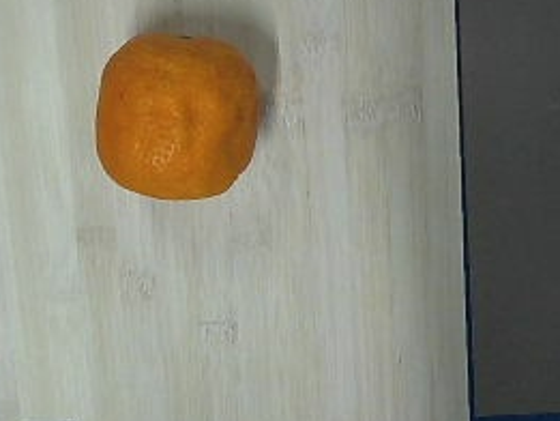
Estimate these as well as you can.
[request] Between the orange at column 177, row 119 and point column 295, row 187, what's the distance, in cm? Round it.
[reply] approx. 9 cm
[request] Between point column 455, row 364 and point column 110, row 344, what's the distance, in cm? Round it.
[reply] approx. 17 cm
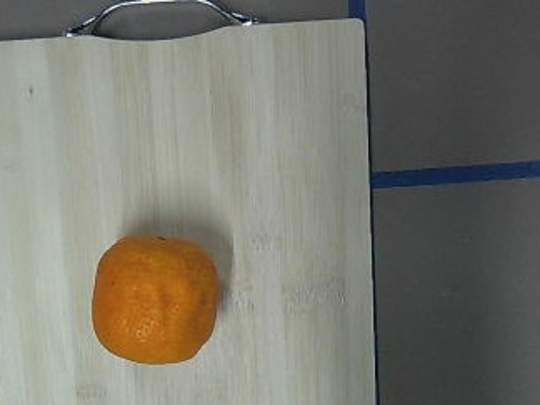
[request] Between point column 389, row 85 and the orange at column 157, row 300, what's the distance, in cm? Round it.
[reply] approx. 19 cm
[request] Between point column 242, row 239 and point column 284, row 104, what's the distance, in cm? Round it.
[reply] approx. 8 cm
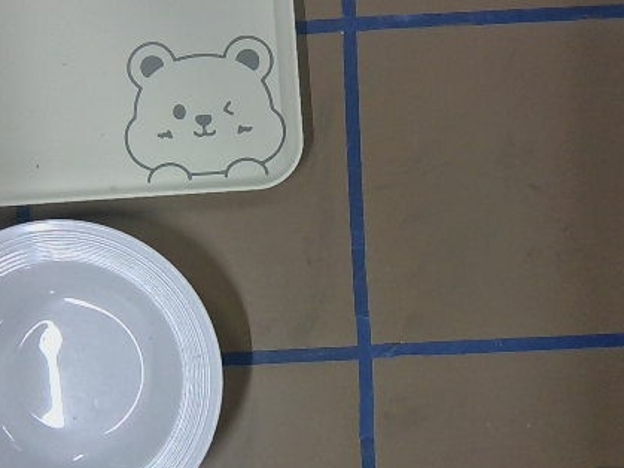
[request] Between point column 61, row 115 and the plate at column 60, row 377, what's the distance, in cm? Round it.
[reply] approx. 19 cm
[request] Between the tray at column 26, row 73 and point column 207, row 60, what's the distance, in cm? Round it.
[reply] approx. 13 cm
